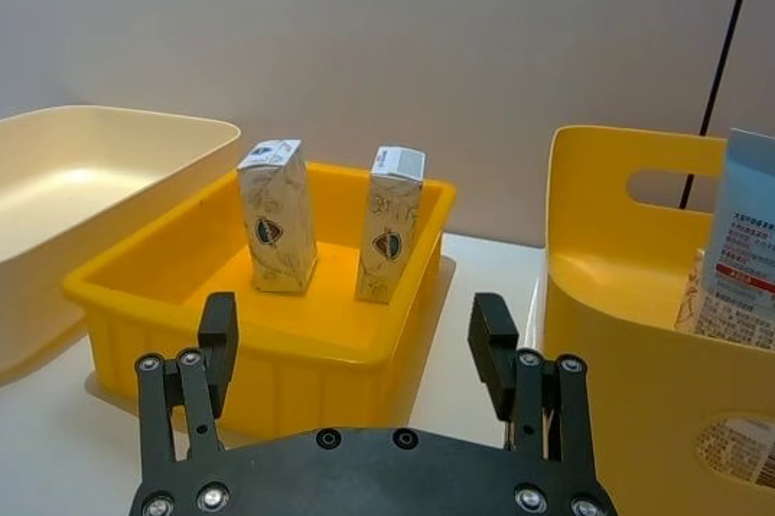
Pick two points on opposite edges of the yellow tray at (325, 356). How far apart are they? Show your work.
Real size: about 24.3 cm
Edges: (72, 272), (437, 319)
Size in the image = sqrt((437 - 72)^2 + (319 - 272)^2) = 368 px
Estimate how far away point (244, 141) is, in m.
0.584
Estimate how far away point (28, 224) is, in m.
0.533
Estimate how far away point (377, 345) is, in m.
0.254
